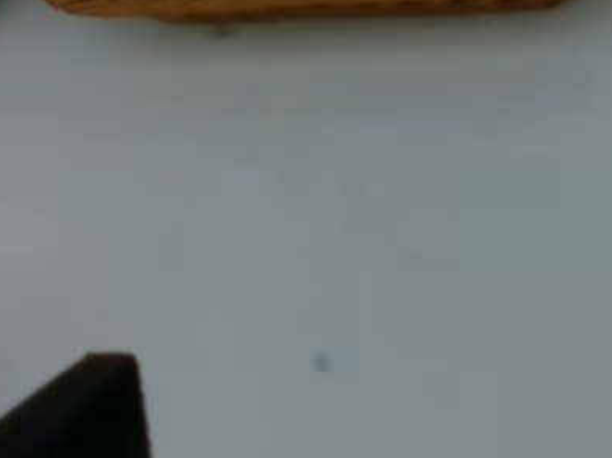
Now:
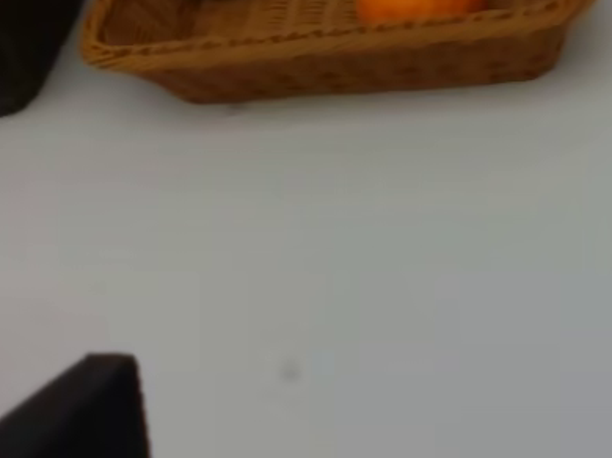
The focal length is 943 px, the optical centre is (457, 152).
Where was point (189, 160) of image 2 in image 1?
[170, 99]
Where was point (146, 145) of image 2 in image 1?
[119, 76]
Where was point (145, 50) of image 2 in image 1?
out of view
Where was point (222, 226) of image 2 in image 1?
[217, 187]
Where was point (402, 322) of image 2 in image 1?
[422, 312]
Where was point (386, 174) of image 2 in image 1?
[393, 127]
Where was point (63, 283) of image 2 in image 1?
[52, 251]
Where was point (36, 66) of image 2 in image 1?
out of view
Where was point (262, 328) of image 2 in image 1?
[275, 315]
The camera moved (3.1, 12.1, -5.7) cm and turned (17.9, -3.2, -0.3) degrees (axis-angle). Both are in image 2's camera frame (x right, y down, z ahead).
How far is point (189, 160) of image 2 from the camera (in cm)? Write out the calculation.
Same point in image 1: (170, 99)
Lens distortion: small
Without the rotation = (170, 99) rotated by (-17.9, 3.2, 0.3) degrees = (218, 396)
Shift in y = 396 - 160 = 236 px
Pixels from centre = 396 - 152 = 244 px
Depth = (focal length · move down - pixels from centre · move ahead) / shift = (943 · 12.1 - 244 · (-5.7)) / 236 = (11410.3 - (-1390.8)) / 236 = 12801.1 / 236 = 54.2 cm
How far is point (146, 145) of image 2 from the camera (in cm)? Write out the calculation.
Same point in image 1: (119, 76)
Lens distortion: small
Without the rotation = (119, 76) rotated by (-17.9, 3.2, 0.3) degrees = (170, 372)
Shift in y = 372 - 145 = 227 px
Pixels from centre = 372 - 152 = 220 px
Depth = (focal length · move down - pixels from centre · move ahead) / shift = (943 · 12.1 - 220 · (-5.7)) / 227 = (11410.3 - (-1254)) / 227 = 12664.3 / 227 = 55.8 cm
